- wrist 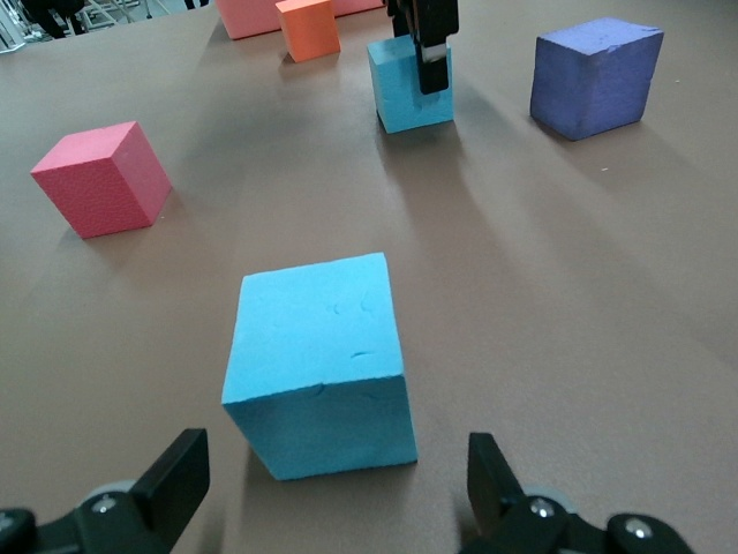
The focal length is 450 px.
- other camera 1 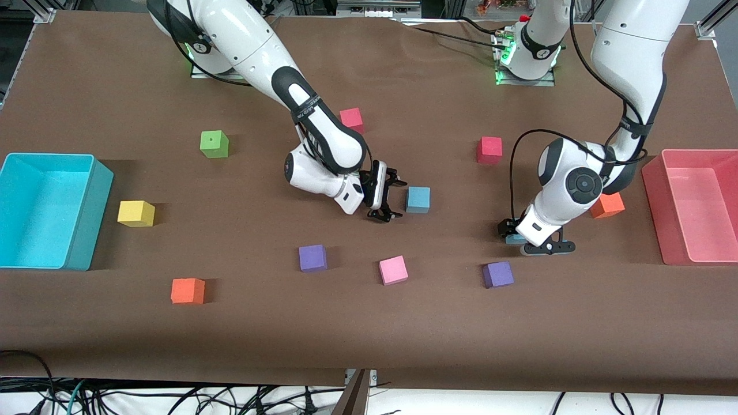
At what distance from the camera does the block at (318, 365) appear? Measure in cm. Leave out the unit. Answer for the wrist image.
14.7
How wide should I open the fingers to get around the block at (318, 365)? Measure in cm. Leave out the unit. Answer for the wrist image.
5.9
